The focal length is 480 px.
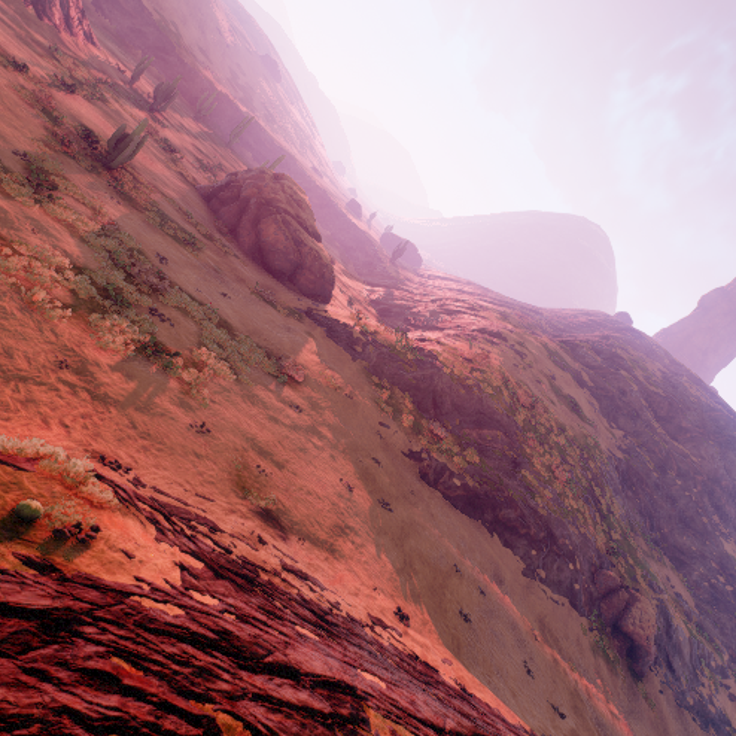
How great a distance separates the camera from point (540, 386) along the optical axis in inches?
1590

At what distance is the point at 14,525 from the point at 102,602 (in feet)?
4.96

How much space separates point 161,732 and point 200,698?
0.61m

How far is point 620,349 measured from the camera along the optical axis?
60825 mm

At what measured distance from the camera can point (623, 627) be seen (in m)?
25.7

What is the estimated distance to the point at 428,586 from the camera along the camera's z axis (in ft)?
54.9

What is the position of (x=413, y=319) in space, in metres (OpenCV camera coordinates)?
(5.13, -5.19, 51.20)

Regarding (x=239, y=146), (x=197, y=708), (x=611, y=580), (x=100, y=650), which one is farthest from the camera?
(x=239, y=146)

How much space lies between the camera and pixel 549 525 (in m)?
26.7

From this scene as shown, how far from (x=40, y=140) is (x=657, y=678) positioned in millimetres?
41494

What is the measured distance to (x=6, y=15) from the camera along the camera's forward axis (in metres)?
30.0

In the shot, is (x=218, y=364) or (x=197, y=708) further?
(x=218, y=364)

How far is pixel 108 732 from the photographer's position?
279cm

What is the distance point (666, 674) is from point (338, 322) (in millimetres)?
29803

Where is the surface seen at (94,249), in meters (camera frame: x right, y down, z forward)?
(-9.11, -3.98, 17.08)

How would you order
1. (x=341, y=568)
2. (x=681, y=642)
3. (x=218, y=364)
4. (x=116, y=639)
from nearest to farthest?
(x=116, y=639) < (x=341, y=568) < (x=218, y=364) < (x=681, y=642)

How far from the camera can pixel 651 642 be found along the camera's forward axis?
25.5 metres

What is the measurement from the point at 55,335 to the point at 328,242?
59520mm

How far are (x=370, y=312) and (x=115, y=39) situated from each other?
1620 inches

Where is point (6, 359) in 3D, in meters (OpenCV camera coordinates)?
(-7.50, -0.16, 10.75)

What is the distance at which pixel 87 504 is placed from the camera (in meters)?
6.41

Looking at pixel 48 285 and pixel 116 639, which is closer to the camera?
pixel 116 639

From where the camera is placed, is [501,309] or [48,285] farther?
[501,309]
